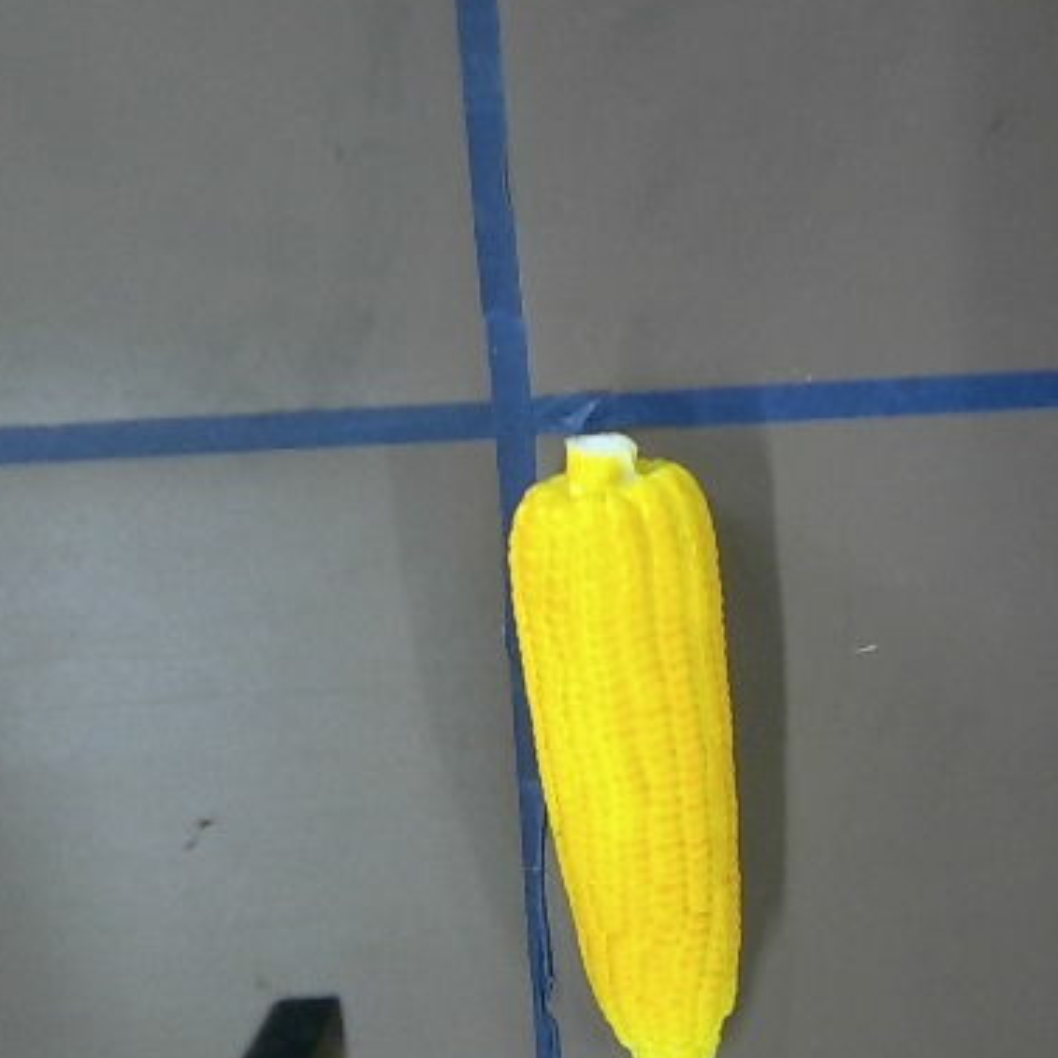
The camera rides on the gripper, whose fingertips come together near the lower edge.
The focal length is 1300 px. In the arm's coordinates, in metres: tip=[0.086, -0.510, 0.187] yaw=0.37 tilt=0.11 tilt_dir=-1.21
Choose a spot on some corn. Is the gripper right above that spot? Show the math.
Corn: at (635, 775)
Going straight down, the gripper lands at: (690, 668)
Offset right in the image ≈ -0.014 m
Offset up in the image ≈ -0.026 m
Image right, in the arm's axes = (cos(yaw), sin(yaw)) = (cos(0.37), sin(0.37)) = (0.932, 0.362)
Image up, in the arm's axes = (-sin(yaw), cos(yaw)) = (-0.362, 0.932)
Move = offset right × image right + offset up × image up = -0.014 × (0.932, 0.362) + (-0.026) × (-0.362, 0.932) = (-0.004, -0.029) m
Target = tip + move = (0.086, -0.510) + (-0.004, -0.029) = (0.082, -0.539) m
Length of the move = √((-0.004)² + (-0.029)²) = 0.029 m
Lined up (within 0.02 m)? 0.029 ≥ 0.02, so no
